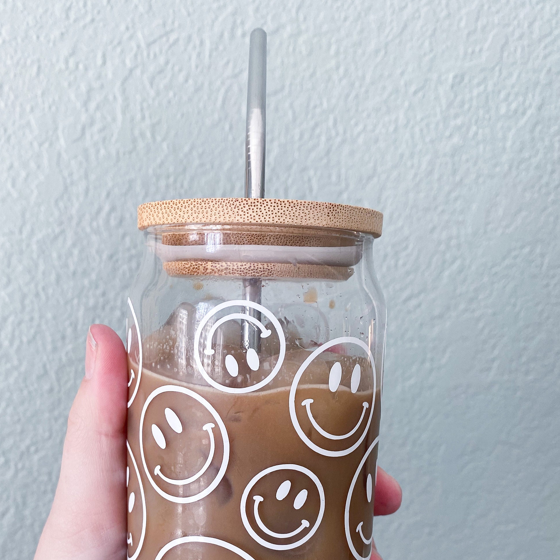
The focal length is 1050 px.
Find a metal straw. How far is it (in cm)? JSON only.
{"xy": [255, 158], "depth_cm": 29.7}
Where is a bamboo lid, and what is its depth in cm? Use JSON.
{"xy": [259, 213], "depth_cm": 27.2}
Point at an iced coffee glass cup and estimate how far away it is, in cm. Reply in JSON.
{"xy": [251, 448], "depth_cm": 28.5}
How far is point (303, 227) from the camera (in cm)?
27.6
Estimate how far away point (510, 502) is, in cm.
43.1
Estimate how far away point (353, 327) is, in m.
0.299
